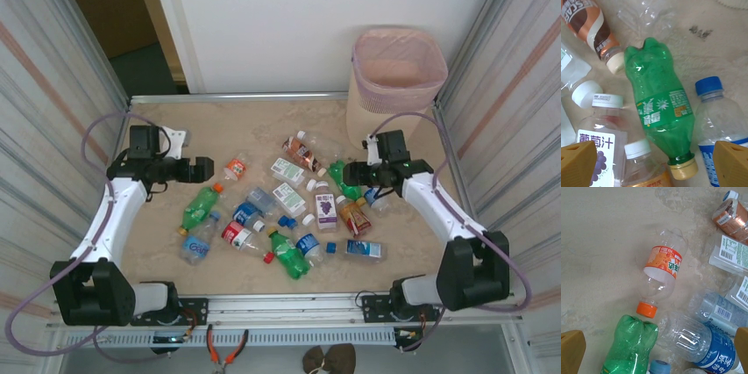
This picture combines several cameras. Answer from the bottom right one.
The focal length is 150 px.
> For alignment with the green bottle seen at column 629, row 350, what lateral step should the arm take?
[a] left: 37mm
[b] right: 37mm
[a]
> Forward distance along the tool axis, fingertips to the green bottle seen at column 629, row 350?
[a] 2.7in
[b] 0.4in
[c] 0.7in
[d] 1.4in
[a]
